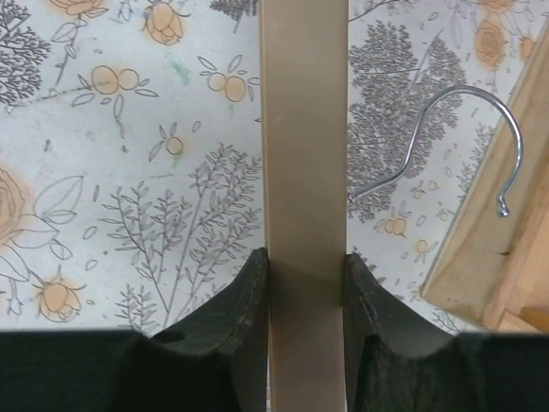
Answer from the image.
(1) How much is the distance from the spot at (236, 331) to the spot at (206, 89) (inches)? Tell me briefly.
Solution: distance from the spot at (236, 331) to the spot at (206, 89) is roughly 6.3 in
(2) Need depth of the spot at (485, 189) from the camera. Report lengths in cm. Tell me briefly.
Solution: The camera sees the spot at (485, 189) at a depth of 26.2 cm.
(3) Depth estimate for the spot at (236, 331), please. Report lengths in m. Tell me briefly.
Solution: Along the camera's viewing axis, the spot at (236, 331) is 0.078 m out.
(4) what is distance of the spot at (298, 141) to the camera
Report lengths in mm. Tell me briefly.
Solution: From the viewpoint of this photo, the spot at (298, 141) is 127 mm away.
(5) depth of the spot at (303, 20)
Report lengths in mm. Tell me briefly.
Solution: In this image, the depth of the spot at (303, 20) is roughly 122 mm.
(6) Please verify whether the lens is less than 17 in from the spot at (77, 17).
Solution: yes
